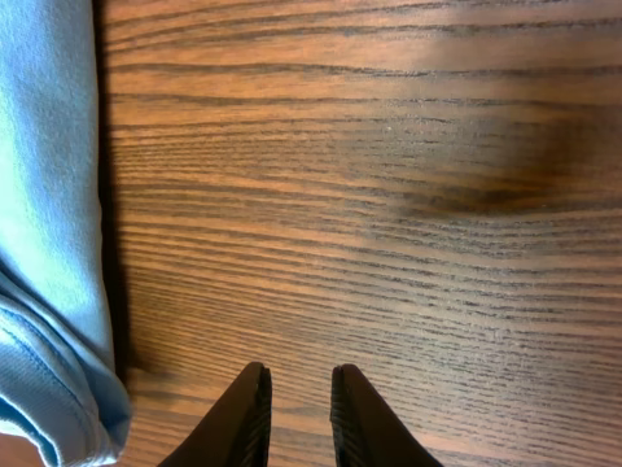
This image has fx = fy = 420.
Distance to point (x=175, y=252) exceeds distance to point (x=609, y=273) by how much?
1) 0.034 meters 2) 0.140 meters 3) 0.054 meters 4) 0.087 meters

3

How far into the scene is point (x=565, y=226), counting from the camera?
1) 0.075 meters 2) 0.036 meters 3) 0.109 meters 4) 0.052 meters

3

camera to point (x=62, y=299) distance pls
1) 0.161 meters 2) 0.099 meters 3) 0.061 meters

1

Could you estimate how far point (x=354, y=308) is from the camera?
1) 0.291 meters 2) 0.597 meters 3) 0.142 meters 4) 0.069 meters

3

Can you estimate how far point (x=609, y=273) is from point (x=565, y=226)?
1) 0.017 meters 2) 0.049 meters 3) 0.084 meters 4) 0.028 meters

1

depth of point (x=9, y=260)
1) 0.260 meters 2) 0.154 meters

2

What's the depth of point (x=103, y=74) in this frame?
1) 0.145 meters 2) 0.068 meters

1

